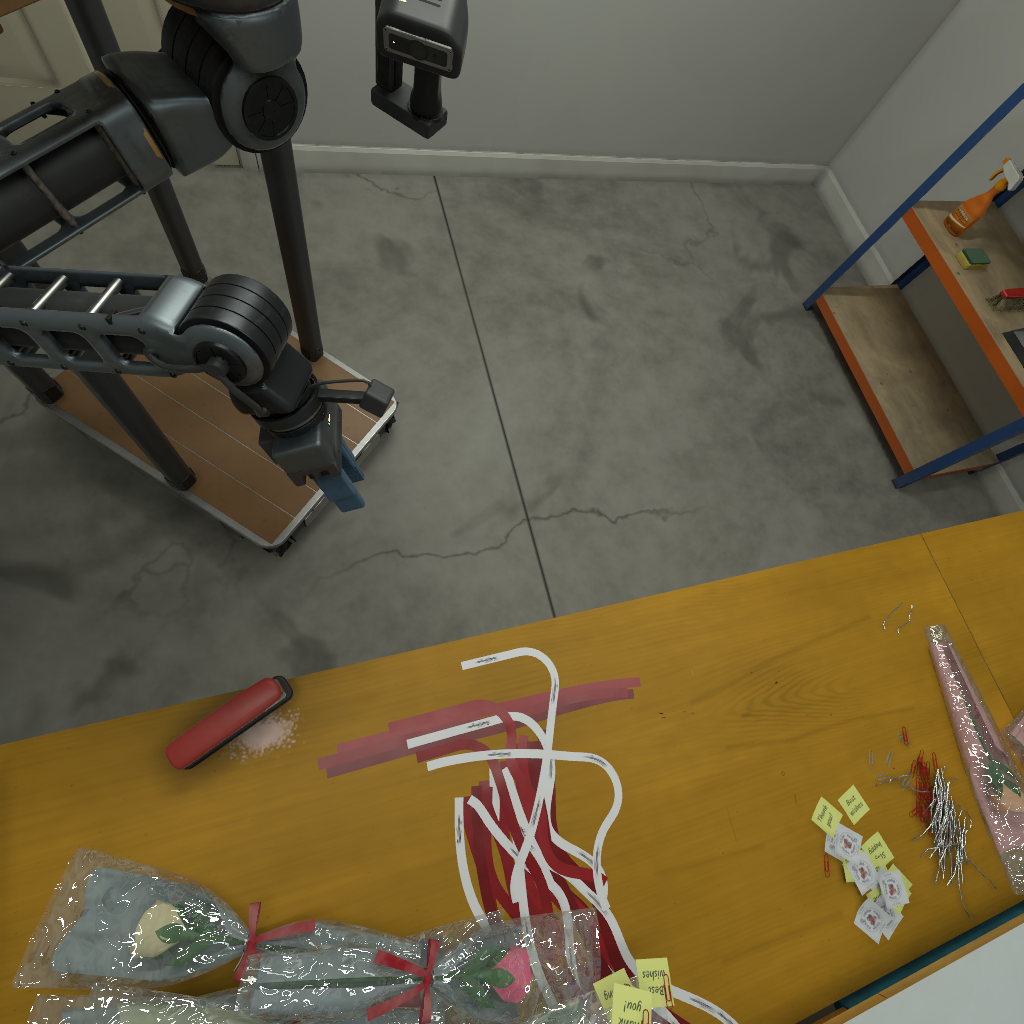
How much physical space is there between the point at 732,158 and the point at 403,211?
154.7 cm

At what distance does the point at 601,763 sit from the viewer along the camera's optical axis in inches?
30.89

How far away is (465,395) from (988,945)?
5.537 feet

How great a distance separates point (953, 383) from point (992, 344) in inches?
24.03

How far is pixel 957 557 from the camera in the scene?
1.076 m

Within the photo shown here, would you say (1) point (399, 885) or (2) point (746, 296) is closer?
(1) point (399, 885)

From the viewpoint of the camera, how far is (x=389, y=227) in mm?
2028

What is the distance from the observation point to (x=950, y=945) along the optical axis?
80.0cm

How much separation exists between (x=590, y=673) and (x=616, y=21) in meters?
2.157

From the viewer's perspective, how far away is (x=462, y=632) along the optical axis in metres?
1.553

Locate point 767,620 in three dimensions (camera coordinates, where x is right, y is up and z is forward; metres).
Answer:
(0.437, -0.186, 0.930)

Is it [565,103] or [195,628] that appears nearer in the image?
[195,628]

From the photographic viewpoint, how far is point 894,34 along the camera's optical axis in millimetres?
2114

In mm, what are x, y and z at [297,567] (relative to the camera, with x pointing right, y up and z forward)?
(-598, -155, 1516)

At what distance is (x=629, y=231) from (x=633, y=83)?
19.63 inches

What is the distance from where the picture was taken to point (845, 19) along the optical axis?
201.3 cm

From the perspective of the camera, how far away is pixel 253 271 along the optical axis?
6.000 feet

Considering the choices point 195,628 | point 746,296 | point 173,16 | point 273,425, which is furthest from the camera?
point 746,296

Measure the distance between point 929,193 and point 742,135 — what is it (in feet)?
2.635

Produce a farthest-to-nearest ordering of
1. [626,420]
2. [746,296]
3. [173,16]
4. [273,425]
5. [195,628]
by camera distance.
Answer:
[746,296] > [626,420] > [195,628] > [173,16] > [273,425]

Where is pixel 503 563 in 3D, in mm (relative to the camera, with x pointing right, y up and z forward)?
(-26, -157, 1655)

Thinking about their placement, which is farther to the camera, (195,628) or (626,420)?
(626,420)

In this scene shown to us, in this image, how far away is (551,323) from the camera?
6.680 feet
